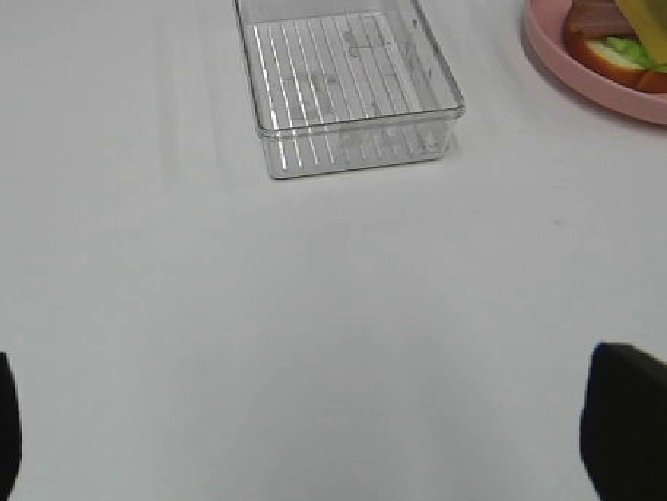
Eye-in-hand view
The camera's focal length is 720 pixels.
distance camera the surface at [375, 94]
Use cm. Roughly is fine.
Around 53 centimetres
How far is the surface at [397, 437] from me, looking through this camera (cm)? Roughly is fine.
Around 37 centimetres
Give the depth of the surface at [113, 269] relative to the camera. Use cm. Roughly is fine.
Around 43 centimetres
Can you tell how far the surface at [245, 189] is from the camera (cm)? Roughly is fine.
Around 47 centimetres
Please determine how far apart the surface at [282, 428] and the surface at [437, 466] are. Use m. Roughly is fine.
Around 0.08 metres
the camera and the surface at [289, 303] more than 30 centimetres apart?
Yes
